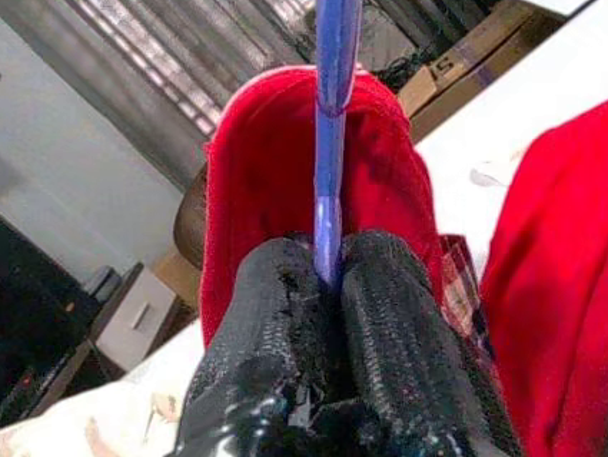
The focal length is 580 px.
Input: I'd like the distance from the camera to the spot at x=498, y=184.
A) 49.1 cm
B) 24.3 cm
Output: A
Input: I'd like the distance from the camera to the spot at x=279, y=357.
A) 1.0 cm
B) 6.4 cm
C) 3.5 cm
D) 1.9 cm
Output: B
Input: I'd like the distance from the camera to the spot at x=594, y=245.
A) 28.8 cm
B) 13.3 cm
C) 6.2 cm
D) 2.9 cm
Output: A
Input: I'd like the distance from the camera to the spot at x=278, y=333.
A) 2.2 cm
B) 11.7 cm
C) 6.7 cm
D) 3.9 cm
Output: C
